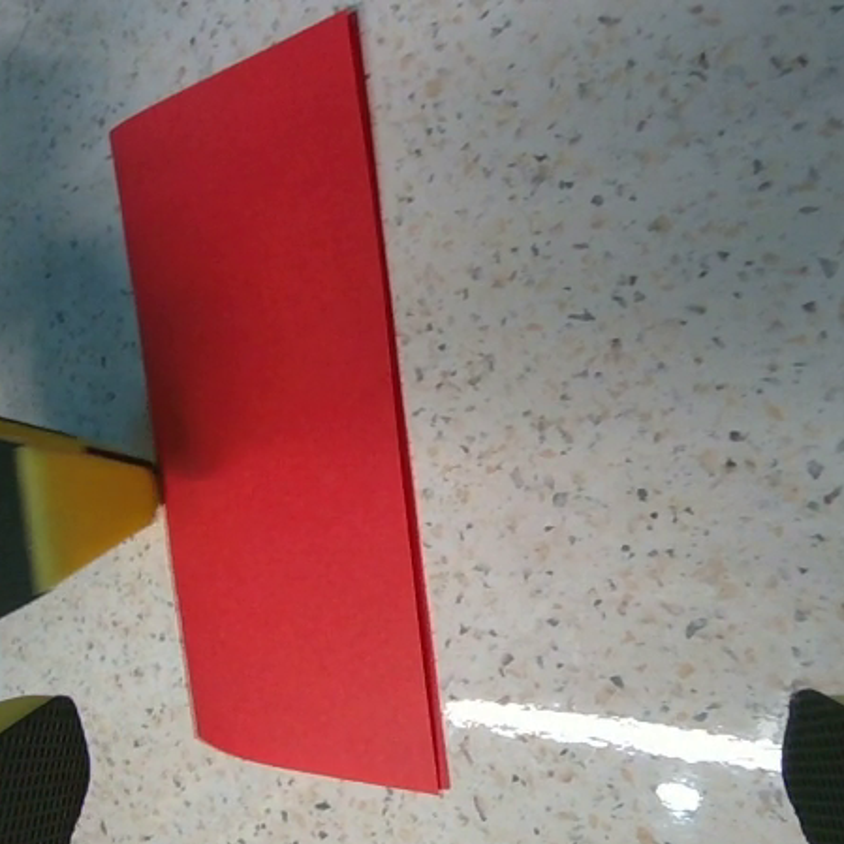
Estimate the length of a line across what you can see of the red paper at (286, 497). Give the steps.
Physical size ≈ 19.6 cm
Edges: (233, 69), (321, 774)
Size in pixels = √((321 − 233)² + (774 − 69)²) = 710 px
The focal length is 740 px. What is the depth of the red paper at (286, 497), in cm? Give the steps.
Depth = focal length × physical size ÷ size in pixels = 740 × 19.6 ÷ 710 = 20.4 cm
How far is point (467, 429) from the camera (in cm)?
16.8
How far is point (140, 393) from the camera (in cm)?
23.6
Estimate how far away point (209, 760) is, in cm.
23.7
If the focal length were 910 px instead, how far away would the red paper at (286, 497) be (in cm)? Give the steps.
Depth = focal length × physical size ÷ size in pixels = 910 × 19.6 ÷ 710 = 25.1 cm
